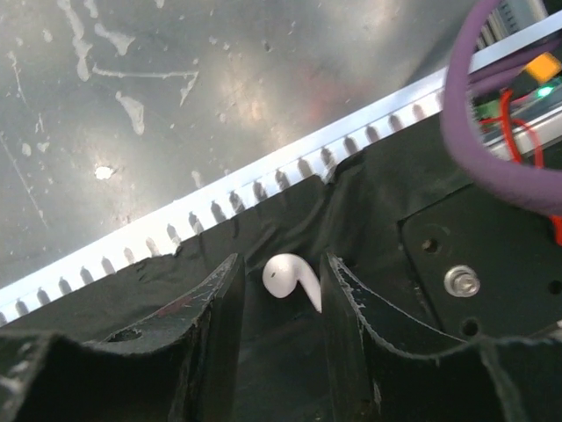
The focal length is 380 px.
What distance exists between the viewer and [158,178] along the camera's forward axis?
0.16 meters

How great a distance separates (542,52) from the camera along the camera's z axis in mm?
155

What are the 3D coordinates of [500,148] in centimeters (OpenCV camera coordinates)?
(8.9, -2.6, 15.1)

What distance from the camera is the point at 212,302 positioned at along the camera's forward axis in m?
0.10

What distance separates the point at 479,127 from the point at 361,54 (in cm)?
5.8

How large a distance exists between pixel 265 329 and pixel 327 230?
5.1 cm

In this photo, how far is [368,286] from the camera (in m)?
0.16

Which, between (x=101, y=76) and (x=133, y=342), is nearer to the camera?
(x=133, y=342)

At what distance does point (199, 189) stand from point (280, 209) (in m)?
0.04

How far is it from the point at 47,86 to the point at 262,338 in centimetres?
14.1

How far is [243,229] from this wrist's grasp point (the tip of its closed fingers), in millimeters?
25

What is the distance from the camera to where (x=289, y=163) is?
162 millimetres

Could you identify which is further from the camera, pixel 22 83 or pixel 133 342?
pixel 22 83

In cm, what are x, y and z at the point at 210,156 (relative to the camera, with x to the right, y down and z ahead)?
(-3.0, -2.3, 16.3)

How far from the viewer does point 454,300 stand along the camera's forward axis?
157 millimetres

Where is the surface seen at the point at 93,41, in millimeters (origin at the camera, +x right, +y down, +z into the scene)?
(-78, -71, 161)

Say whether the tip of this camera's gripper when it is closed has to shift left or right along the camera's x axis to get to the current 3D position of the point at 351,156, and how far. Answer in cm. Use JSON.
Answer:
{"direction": "right", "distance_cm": 2.9}

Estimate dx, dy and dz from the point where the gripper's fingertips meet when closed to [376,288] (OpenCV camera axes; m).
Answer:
(0.041, 0.012, 0.014)

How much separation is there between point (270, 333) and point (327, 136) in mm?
88

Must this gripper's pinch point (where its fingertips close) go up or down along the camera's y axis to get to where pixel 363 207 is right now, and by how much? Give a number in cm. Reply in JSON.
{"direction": "up", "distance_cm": 2.3}

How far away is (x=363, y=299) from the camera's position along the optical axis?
0.10 meters

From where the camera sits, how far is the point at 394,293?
0.534 ft

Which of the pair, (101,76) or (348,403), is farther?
(101,76)

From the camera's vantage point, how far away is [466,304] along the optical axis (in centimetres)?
15.7

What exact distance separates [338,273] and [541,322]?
0.10 m
